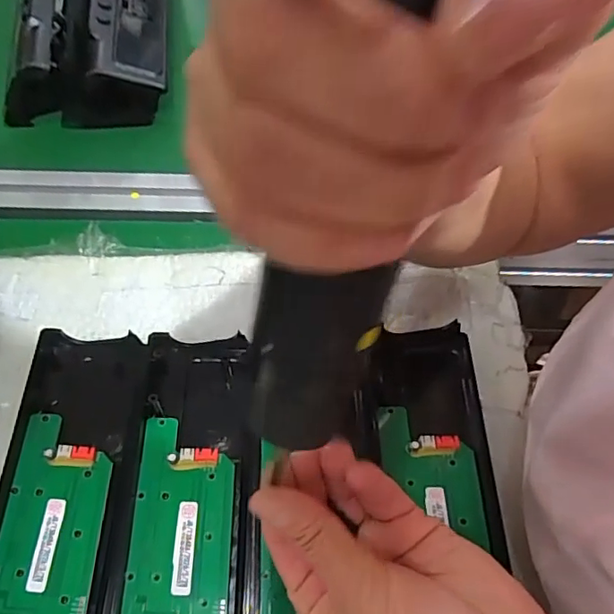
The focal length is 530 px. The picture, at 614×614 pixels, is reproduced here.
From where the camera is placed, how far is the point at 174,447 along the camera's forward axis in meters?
0.30

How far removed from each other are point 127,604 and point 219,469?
0.09 metres

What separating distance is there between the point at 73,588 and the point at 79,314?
180mm

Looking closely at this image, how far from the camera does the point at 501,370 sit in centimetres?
36.1

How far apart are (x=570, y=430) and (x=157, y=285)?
0.885 feet

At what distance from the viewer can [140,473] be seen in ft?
0.94

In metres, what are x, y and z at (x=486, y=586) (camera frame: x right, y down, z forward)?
(0.066, 0.106, 0.191)

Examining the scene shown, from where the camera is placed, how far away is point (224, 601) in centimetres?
24.9

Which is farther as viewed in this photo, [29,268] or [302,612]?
[29,268]

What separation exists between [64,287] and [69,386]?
0.08 meters

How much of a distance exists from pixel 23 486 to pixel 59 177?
0.26 meters

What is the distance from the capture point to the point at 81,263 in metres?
0.38

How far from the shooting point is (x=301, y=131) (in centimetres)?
10.1

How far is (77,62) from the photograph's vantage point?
1.477ft

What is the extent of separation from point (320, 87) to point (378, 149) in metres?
0.01

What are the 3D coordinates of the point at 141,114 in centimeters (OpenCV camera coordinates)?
(-14.4, -15.6, 47.6)

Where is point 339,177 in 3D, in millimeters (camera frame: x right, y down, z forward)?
(5, -22, 104)

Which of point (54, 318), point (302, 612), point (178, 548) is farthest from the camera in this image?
point (54, 318)

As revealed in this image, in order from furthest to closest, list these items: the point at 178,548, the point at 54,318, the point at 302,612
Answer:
the point at 54,318 → the point at 178,548 → the point at 302,612

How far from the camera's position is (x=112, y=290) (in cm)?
37.0

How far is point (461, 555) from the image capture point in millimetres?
203

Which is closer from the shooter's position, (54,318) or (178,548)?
(178,548)
